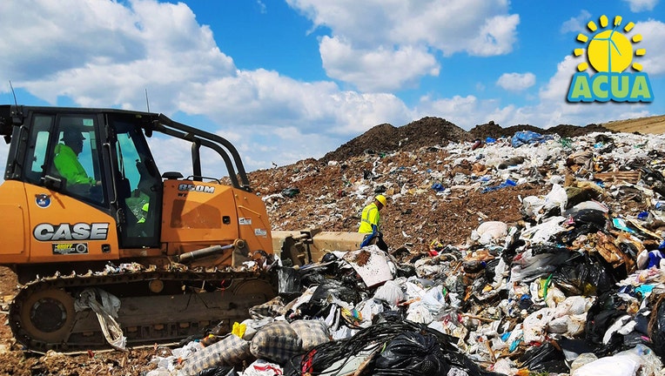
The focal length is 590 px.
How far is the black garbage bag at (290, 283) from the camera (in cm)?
689.5
